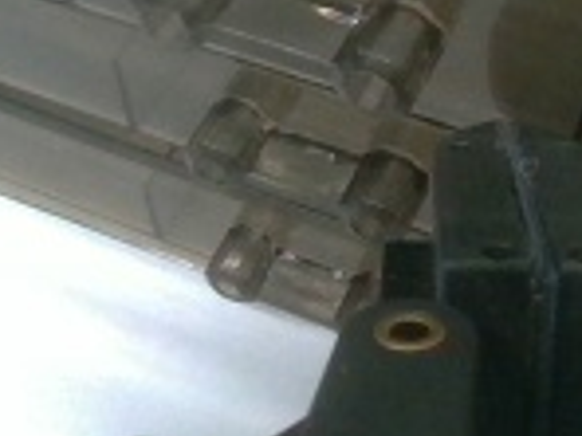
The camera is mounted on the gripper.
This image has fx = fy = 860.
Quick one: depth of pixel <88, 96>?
15.1 centimetres
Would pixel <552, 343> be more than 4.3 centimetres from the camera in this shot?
Yep
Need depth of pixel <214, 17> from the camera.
11.9 centimetres
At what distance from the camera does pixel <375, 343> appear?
7.1 centimetres
